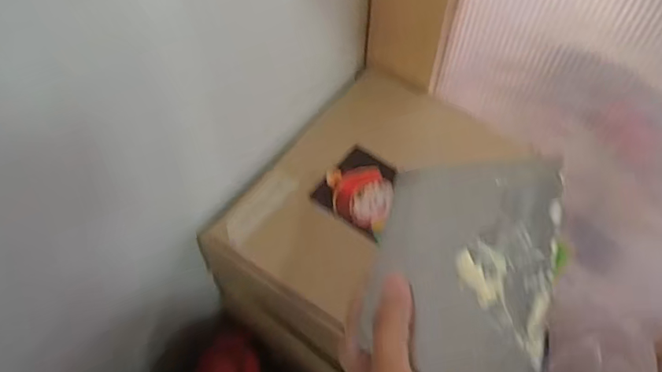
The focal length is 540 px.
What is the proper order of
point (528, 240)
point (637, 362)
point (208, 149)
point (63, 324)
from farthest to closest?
point (637, 362) → point (208, 149) → point (63, 324) → point (528, 240)

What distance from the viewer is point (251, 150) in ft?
1.560

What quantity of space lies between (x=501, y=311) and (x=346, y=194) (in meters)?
0.242

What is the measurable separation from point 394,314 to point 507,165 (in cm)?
11.2

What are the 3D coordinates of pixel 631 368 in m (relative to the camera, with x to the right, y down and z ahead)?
(0.301, 0.183, 0.522)

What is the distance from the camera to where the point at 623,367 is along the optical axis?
523 millimetres

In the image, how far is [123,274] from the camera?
45.7cm

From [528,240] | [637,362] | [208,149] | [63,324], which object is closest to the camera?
[528,240]

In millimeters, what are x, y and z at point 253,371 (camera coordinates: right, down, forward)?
(-79, 193, 564)

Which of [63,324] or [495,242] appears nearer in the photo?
[495,242]

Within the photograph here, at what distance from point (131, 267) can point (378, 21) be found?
0.339 meters

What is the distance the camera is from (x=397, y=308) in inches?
11.51

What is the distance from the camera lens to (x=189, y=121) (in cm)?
41.3

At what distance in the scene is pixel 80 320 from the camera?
0.403 metres

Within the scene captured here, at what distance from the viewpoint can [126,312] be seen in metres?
0.468

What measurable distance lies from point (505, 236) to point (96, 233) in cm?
30.0

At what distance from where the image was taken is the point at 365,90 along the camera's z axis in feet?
1.997

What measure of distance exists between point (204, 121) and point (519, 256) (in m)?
0.255

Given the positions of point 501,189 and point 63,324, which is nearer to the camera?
point 501,189

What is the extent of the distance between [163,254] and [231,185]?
11.3 cm

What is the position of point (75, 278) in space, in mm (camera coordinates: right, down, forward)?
(-178, 65, 389)

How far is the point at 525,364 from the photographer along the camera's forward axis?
10.44 inches

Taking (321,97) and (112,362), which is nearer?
(112,362)
